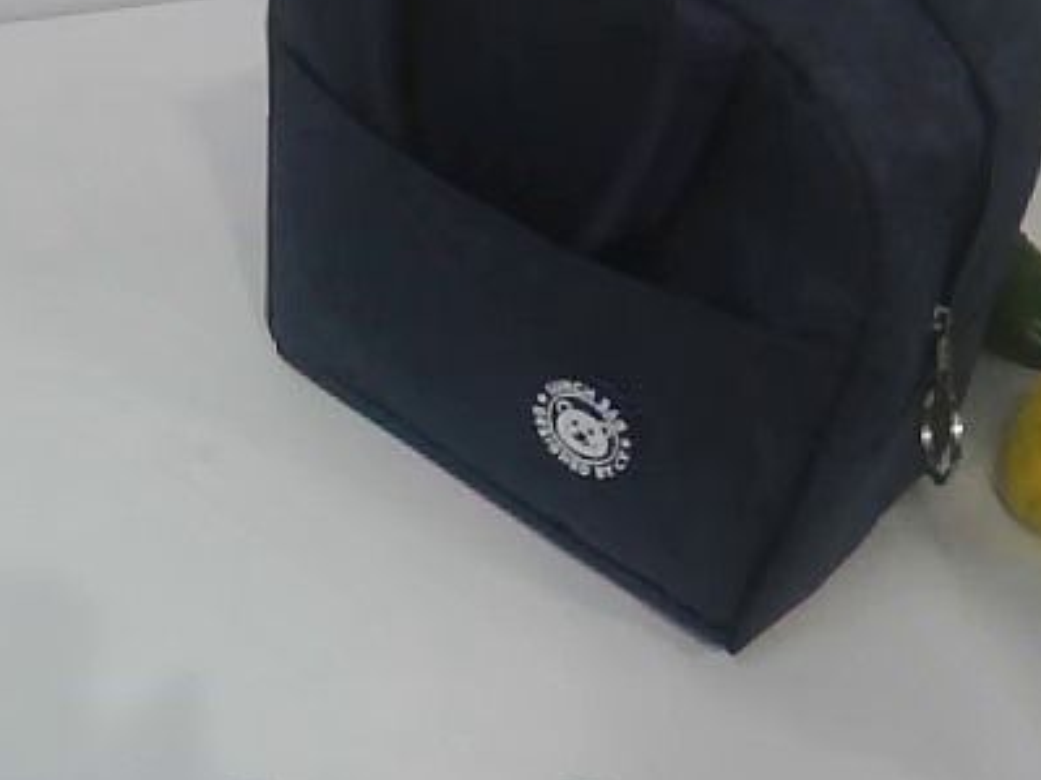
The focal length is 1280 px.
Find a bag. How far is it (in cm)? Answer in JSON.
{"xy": [679, 246], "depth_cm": 32.3}
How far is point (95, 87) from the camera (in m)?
0.588
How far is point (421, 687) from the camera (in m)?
0.400
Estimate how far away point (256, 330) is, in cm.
49.3
